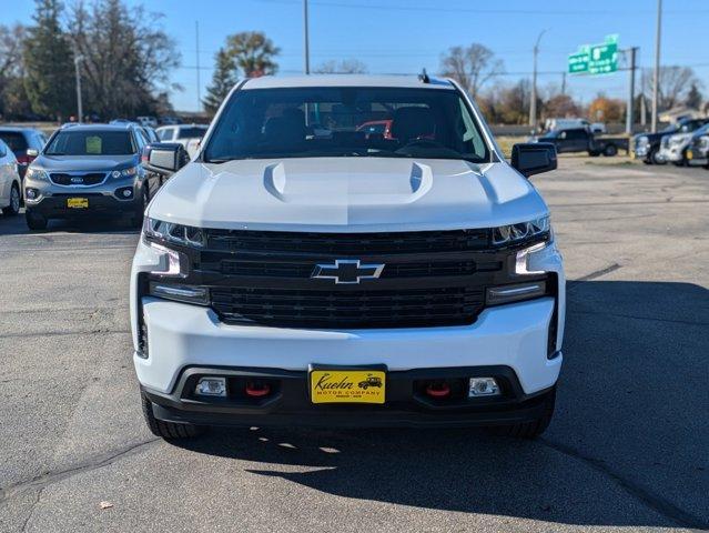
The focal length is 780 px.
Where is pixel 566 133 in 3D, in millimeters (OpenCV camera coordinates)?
(11680, -7308, 43000)

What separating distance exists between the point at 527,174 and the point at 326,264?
2.27 m

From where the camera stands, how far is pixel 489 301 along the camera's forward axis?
3512 millimetres

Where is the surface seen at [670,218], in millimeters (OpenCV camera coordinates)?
(5827, -889, 14375)

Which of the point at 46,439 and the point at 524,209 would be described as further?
the point at 46,439

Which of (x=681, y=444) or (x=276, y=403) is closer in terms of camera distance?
(x=276, y=403)

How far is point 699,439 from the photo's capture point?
4320 millimetres

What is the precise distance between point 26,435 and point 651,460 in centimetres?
338

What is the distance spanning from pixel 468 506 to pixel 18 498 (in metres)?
2.08

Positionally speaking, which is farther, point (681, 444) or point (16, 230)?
point (16, 230)

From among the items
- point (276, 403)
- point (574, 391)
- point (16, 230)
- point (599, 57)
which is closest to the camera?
point (276, 403)

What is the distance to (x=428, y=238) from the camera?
3.43 meters

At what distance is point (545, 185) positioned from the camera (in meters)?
23.2

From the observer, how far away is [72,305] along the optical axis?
7418 mm

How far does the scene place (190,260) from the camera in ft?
11.5

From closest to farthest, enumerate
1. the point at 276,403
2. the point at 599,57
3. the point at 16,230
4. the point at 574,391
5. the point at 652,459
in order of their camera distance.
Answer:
the point at 276,403 → the point at 652,459 → the point at 574,391 → the point at 16,230 → the point at 599,57

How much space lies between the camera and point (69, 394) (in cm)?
500

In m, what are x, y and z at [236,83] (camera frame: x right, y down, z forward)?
(-0.88, -1.36, 5.82)

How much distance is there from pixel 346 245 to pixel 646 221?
11.8 metres

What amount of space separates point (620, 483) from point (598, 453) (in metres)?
0.34

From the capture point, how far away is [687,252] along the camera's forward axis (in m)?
10.5

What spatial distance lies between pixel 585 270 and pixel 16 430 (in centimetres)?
675

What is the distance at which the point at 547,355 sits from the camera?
3.59 m
